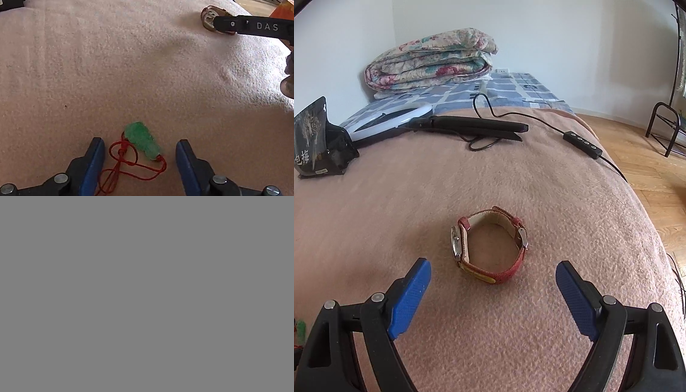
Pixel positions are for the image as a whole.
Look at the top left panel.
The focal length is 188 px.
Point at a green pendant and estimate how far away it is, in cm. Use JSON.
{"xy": [142, 140], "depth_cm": 12.6}
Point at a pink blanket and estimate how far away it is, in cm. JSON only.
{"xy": [107, 56], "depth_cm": 17.4}
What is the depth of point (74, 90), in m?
0.144
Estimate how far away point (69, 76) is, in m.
0.153
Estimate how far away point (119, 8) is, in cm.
23.8
